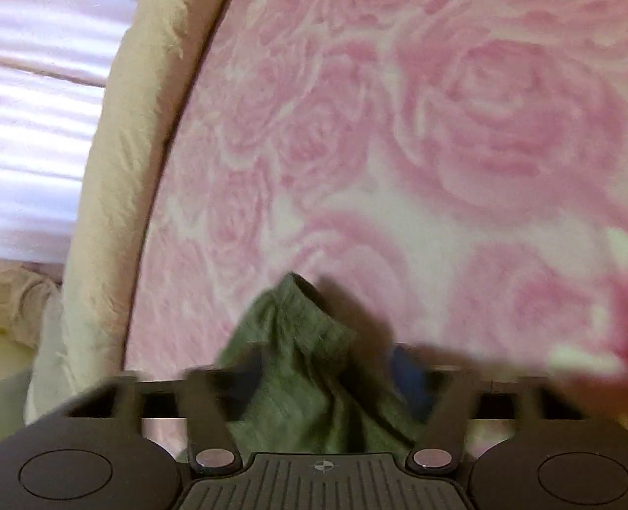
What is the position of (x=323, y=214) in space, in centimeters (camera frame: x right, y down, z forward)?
(0.6, -2.5, 23.3)

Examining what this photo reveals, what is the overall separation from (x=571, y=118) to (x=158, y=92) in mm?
555

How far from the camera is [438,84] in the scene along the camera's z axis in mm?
171

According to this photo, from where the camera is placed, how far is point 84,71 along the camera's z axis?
1.33 m

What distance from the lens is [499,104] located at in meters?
0.14

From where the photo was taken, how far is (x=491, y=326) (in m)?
0.14

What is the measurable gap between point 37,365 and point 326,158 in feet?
4.21

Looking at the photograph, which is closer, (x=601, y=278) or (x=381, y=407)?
(x=601, y=278)

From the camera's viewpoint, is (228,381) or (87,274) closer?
(228,381)

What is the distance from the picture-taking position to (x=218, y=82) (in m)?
0.44

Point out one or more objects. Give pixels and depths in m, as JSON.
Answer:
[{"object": "blanket", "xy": [498, 142], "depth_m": 0.143}]

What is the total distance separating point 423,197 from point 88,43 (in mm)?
1819

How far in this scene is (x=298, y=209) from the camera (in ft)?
0.84

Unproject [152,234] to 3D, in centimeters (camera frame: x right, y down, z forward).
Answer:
(-26.7, -3.5, 57.1)

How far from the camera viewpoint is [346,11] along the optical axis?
24.0 centimetres

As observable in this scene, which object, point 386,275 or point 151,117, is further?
point 151,117

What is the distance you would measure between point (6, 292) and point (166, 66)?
1.84 meters

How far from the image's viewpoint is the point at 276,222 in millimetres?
276
